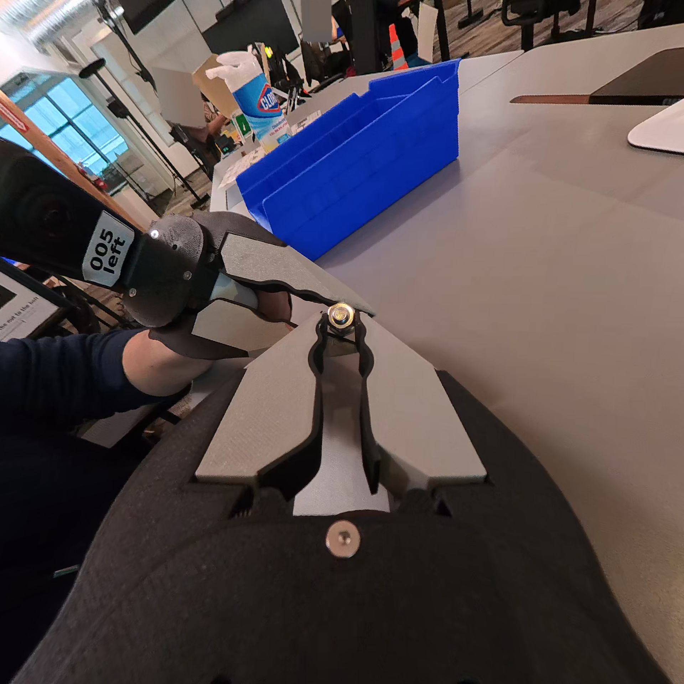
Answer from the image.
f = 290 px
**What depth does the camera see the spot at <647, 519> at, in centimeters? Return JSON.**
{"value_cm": 12.7}

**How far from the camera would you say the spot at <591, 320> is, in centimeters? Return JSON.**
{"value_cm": 19.0}

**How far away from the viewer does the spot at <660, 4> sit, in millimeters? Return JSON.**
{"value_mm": 1539}

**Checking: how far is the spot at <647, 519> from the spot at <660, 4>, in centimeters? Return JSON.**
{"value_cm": 283.7}

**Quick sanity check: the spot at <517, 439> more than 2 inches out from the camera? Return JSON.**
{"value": true}

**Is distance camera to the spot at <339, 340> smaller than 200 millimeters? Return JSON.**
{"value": true}

